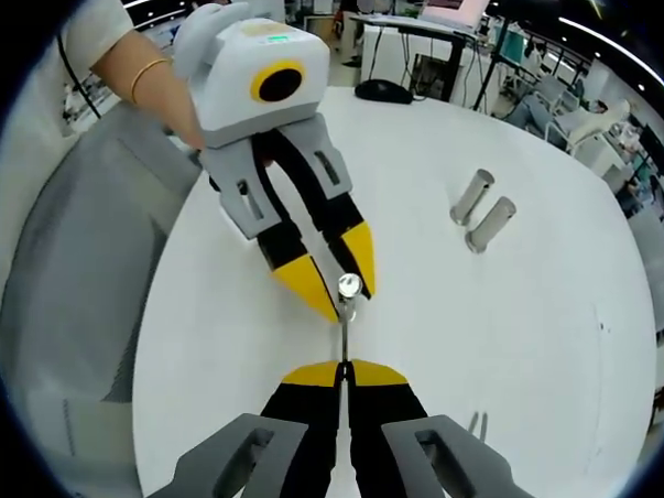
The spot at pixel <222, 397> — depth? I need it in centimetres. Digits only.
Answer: 14.0
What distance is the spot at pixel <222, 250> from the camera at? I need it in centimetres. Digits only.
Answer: 20.5
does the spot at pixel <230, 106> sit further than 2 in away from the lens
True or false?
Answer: true
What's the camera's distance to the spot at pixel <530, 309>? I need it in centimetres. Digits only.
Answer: 17.1
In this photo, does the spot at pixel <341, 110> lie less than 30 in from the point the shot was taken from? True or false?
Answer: true
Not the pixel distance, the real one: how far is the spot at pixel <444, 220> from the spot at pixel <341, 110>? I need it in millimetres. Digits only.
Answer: 251
